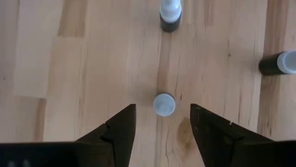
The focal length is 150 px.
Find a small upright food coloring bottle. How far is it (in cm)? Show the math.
Location: (165, 104)
Opposite edges: (164, 92), (164, 116)
Span in pixels = 116 − 92 = 24 px
True span ≈ 1.9 cm
Distance = focal length × true span / span in pixels = 150 × 1.9 / 24 = 11.9 cm
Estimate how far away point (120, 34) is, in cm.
15.6
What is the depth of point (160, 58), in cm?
15.1
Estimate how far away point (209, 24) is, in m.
0.146
